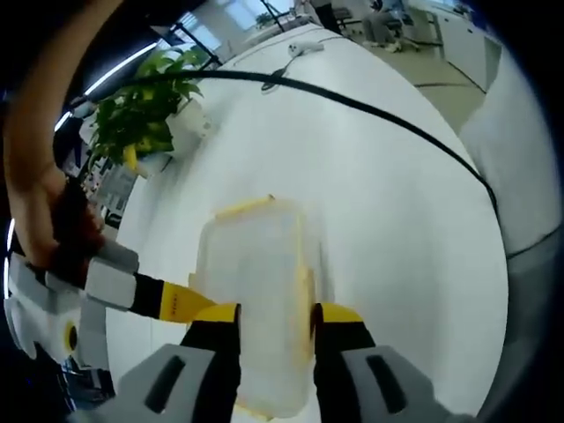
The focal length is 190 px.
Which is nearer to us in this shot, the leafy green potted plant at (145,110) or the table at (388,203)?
the table
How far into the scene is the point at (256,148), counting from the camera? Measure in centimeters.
approx. 31.1cm
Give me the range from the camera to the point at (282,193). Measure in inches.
approx. 9.4in
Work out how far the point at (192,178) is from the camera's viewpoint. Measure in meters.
approx. 0.392m
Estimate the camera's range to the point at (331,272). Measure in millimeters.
approx. 171mm
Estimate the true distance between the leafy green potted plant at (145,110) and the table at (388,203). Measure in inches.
approx. 19.4in
